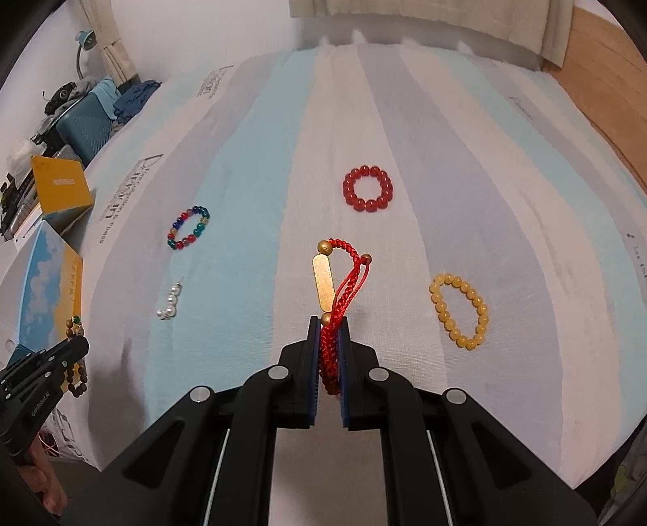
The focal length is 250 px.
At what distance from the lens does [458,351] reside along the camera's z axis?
0.184 metres

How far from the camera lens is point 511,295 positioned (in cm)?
20.2

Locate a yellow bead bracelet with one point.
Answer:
(460,311)

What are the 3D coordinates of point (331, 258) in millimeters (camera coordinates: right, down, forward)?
(8, -5, 246)

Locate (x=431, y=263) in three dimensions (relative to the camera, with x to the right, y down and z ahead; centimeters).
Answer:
(10.7, 0.0, 23.2)

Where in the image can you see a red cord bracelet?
(349,281)

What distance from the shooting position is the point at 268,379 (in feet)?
0.235

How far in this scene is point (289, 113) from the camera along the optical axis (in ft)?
1.472

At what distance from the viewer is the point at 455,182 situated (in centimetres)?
29.3

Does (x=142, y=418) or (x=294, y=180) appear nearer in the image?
(x=142, y=418)

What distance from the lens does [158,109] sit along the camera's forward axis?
650mm

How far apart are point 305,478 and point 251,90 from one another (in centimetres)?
81.1

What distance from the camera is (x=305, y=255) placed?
0.824ft

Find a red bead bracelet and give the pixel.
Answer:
[368,188]

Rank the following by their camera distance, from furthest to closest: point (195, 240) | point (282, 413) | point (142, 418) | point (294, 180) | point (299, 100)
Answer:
point (299, 100), point (294, 180), point (195, 240), point (142, 418), point (282, 413)

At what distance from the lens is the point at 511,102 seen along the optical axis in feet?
1.556

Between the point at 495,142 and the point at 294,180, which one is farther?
the point at 495,142

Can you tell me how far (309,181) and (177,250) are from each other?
19.3 cm

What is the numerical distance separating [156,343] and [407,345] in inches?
9.84

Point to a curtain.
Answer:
(426, 14)

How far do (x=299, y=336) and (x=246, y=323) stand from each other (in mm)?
52
